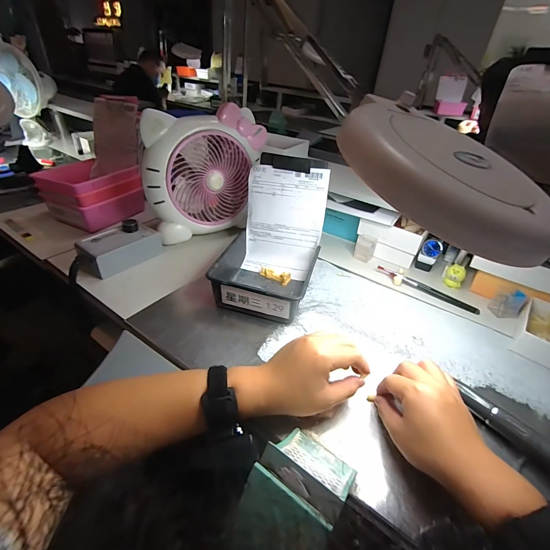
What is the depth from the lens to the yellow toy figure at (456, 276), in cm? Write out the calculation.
Edge pixels: (454, 263), (454, 288)
Actual size across the line of sight ≈ 4.9 cm
Size in pixels = 288 - 263 = 25 px
Focal length ≈ 310 px
Depth = focal length * actual size / size in pixels = 310 * 4.9 / 25 = 60.8 cm
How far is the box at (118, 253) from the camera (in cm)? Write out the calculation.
Edge pixels: (79, 267), (157, 231)
Actual size across the line of sight ≈ 16.6 cm
Size in pixels = sqrt((157 - 79)^2 + (267 - 231)^2) = 86 px
Depth = focal length * actual size / size in pixels = 310 * 16.6 / 86 = 59.8 cm
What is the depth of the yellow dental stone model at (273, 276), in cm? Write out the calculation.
Edge pixels: (259, 272), (291, 280)
Actual size across the line of sight ≈ 6.2 cm
Size in pixels = sqrt((291 - 259)^2 + (280 - 272)^2) = 33 px
Depth = focal length * actual size / size in pixels = 310 * 6.2 / 33 = 58.2 cm
